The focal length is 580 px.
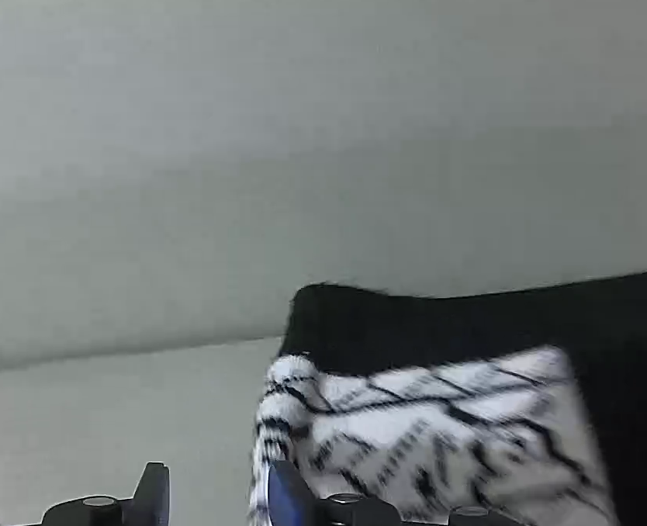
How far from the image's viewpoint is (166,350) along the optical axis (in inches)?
13.79

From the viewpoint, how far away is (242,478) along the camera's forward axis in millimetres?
255

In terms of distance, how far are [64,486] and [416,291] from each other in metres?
0.236

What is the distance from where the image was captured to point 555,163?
34.3 centimetres

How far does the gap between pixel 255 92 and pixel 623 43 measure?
0.241 meters

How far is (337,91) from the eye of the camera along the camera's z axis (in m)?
0.339

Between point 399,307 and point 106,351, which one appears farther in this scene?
point 106,351

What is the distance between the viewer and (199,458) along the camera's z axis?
27.1 centimetres

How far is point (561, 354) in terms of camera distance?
26.7 centimetres

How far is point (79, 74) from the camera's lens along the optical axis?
1.116 feet

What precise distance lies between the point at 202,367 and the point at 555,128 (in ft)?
0.854

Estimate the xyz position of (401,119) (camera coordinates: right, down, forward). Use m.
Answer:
(0.048, -0.086, 0.341)

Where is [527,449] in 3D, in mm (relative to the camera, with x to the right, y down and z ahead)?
(90, 77, 231)

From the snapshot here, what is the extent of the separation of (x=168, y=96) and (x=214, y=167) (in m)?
0.054

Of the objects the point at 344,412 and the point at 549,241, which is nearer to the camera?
the point at 344,412

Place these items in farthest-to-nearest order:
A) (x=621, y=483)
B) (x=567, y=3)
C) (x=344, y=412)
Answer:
1. (x=567, y=3)
2. (x=344, y=412)
3. (x=621, y=483)

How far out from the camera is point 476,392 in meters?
0.257

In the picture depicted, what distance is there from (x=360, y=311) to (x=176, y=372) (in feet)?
0.375

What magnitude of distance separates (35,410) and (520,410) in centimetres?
28.0

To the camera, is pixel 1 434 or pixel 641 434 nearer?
pixel 641 434

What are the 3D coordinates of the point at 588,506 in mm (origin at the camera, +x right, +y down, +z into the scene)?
(112, 94, 205)

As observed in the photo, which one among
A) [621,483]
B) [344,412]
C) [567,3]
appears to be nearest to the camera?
[621,483]

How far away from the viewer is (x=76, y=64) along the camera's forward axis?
1.112 ft
